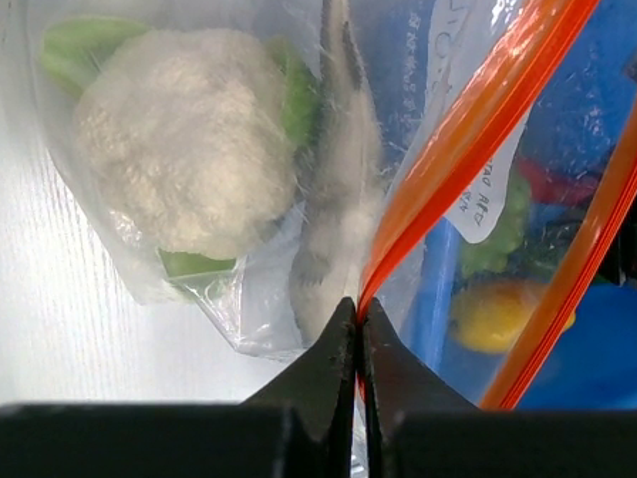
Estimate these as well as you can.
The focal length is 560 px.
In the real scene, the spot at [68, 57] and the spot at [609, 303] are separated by 43.3 centimeters, point to point.
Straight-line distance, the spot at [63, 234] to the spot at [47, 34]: 9.8 centimeters.
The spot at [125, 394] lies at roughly 34.7 centimeters from the camera.
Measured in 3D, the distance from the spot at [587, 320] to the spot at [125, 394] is 34.7 centimeters.
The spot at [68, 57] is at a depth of 26.3 centimeters.
